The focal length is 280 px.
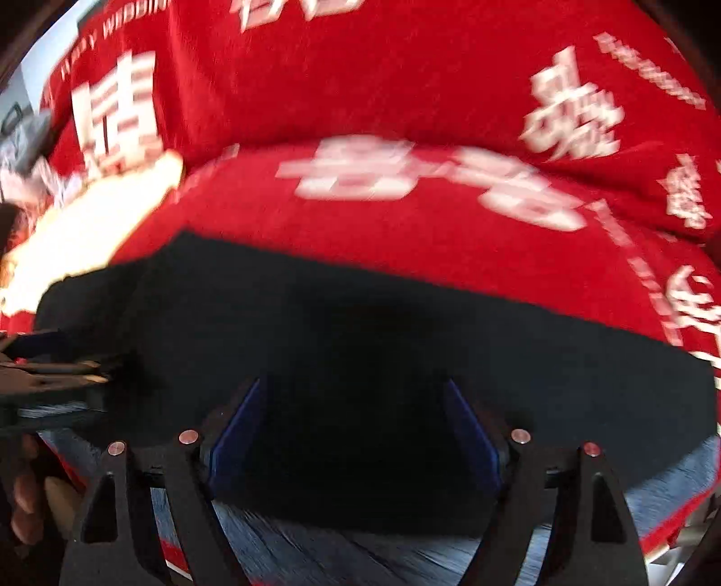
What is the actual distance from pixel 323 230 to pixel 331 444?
160 mm

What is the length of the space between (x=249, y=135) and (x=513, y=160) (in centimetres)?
40.0

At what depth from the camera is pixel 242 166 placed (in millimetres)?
340

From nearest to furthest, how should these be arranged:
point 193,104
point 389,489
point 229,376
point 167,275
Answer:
point 389,489, point 229,376, point 167,275, point 193,104

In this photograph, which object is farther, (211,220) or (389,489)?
(211,220)

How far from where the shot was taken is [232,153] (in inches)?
15.16

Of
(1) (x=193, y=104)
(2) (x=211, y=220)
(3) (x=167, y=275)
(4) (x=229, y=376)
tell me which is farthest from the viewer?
(1) (x=193, y=104)

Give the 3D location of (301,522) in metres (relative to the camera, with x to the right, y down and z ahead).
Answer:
(-0.022, 0.091, 0.091)

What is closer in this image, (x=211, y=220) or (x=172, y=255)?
(x=172, y=255)

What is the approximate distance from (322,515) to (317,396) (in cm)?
5.5

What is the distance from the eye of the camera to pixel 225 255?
17.3cm

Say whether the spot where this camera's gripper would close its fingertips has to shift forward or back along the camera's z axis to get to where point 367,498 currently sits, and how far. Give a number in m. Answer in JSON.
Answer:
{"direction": "back", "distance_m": 0.033}

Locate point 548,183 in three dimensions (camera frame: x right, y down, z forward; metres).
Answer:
(0.268, -0.172, 0.286)

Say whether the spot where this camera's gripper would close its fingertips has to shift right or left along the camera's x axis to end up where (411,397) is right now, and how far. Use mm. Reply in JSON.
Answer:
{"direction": "right", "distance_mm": 25}

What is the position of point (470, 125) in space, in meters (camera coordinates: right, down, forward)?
(0.154, -0.242, 0.286)

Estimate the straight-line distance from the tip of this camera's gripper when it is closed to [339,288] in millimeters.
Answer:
54

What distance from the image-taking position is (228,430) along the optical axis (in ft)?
0.246

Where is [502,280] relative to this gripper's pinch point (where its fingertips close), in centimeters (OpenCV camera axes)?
(10.3, -5.6, 4.5)

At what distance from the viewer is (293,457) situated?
0.107 m

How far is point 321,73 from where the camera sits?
0.264 m

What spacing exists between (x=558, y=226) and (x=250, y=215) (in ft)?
1.016

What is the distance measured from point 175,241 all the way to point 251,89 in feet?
0.918

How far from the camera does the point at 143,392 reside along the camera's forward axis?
0.396 feet

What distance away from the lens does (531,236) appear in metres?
0.208

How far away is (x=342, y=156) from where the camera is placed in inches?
12.64

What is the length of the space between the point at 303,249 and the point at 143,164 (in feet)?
1.728

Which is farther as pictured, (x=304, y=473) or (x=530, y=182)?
(x=530, y=182)
